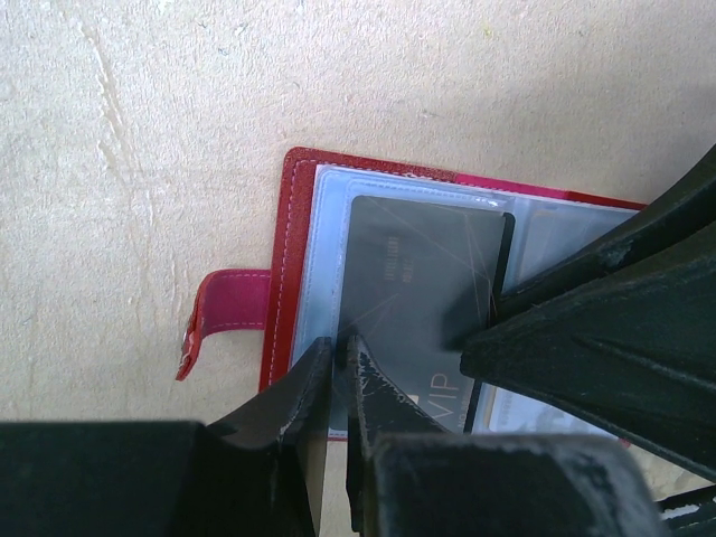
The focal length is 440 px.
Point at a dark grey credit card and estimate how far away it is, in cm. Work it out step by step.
Position in the image: (426, 263)
Endpoints: (341, 302), (485, 322)
Apparent size = √((485 - 341)² + (322 - 302)²) = 145 px
True size ≈ 5.3 cm
Depth = focal length × true size / apparent size = 440 × 5.3 / 145 = 16.1 cm
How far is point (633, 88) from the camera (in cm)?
15.9
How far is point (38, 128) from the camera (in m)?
0.127
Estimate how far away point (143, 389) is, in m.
0.149
